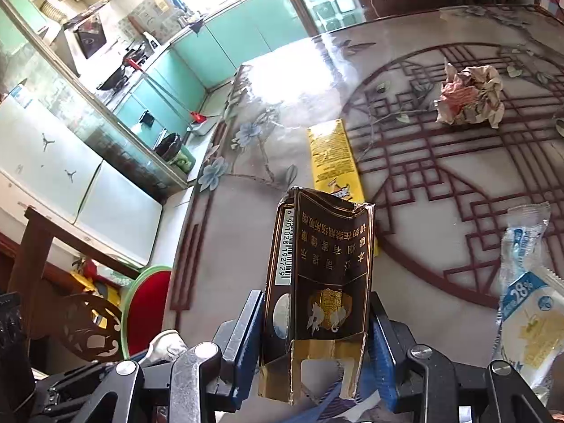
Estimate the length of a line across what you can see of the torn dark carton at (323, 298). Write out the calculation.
Actual size ~ 4.0 cm
Opposite edges: (264, 293), (368, 303)
Size in the image = sqrt((368 - 264)**2 + (303 - 293)**2) = 104 px
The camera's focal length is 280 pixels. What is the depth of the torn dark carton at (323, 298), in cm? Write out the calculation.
Distance from the camera = focal length * actual size / size in the image = 280 * 4.0 / 104 = 10.8 cm
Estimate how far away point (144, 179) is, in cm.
174.1
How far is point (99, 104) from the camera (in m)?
1.157
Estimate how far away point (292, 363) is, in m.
0.091
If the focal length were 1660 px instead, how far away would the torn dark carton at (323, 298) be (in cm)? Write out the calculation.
Distance from the camera = focal length * actual size / size in the image = 1660 * 4.0 / 104 = 63.8 cm
